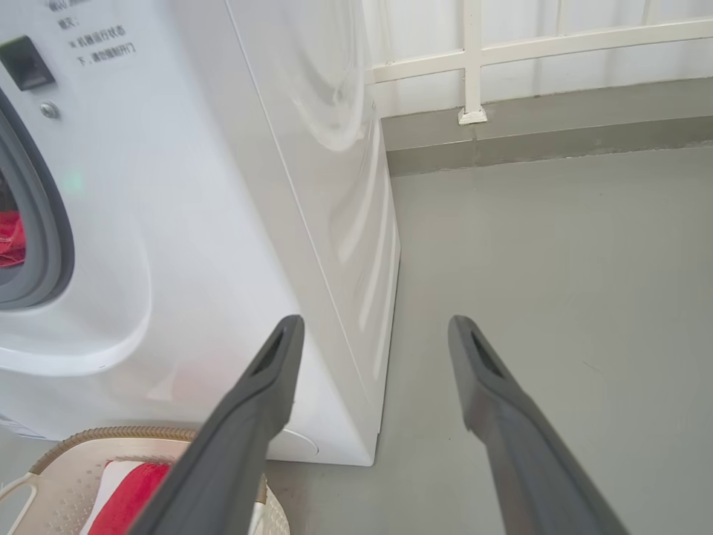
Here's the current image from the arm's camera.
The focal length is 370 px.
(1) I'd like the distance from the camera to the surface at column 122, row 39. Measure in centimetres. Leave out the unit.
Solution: 14.3
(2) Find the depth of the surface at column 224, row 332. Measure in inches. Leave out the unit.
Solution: 10.8
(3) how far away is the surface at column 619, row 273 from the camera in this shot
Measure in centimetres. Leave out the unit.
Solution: 57.8
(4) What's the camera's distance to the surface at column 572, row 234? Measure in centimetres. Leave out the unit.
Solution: 66.9
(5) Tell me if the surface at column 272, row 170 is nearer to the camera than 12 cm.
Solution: no
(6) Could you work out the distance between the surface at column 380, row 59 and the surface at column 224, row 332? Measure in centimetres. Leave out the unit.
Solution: 88.4
